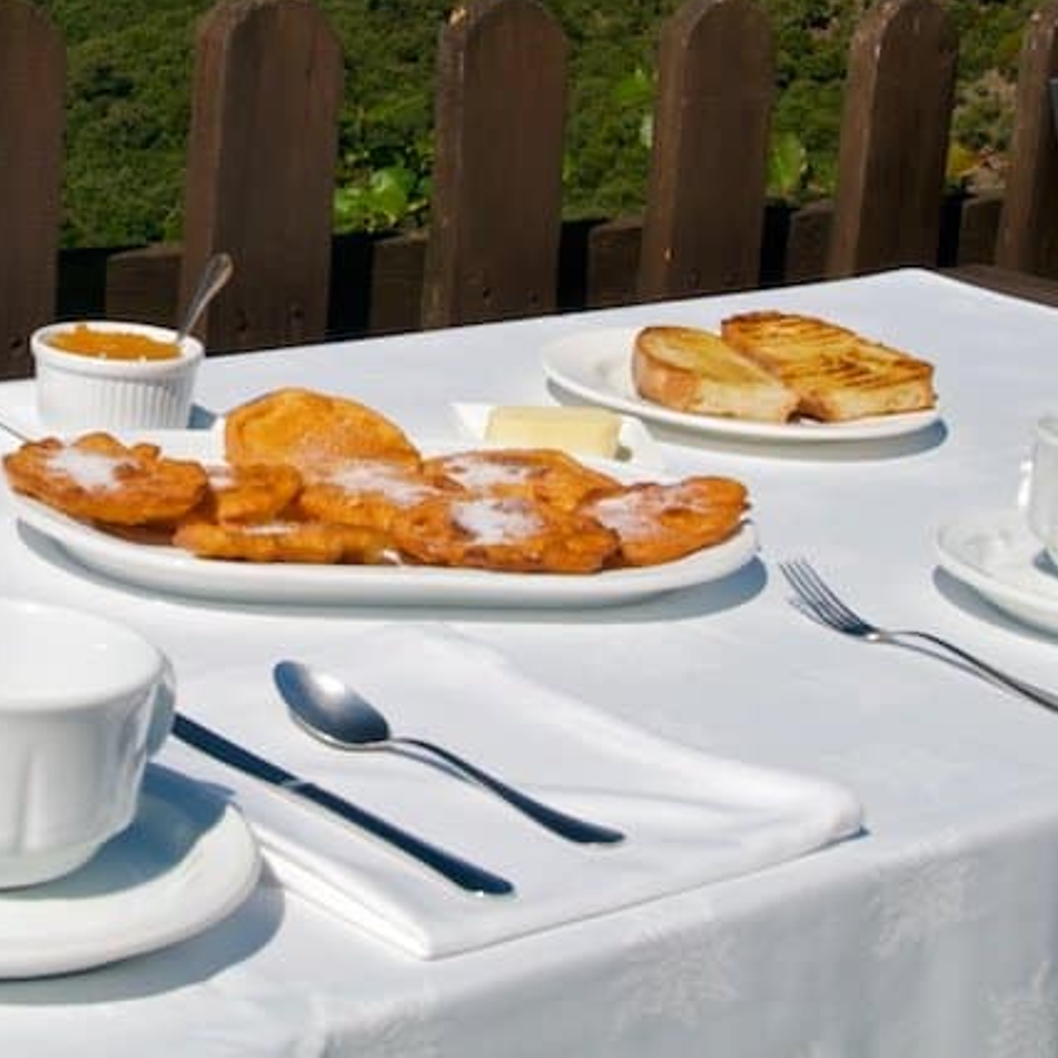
Sanity check: how long is the folded white napkin seen at 469,821 really? Answer in a sentence.
=> I'd guess 22 cm.
What is the real-world size of the white plate seen at 372,578 at its longest? Answer in a sentence.
=> It's about 27 cm long.
distance from camera to the white plate seen at 372,578? Answer in a sentence.
=> Its depth is about 123 cm.
Which is farther away in this picture, the folded white napkin seen at 469,821 or the metal fork seen at 920,642? Answer in a sentence.
=> My answer is the metal fork.
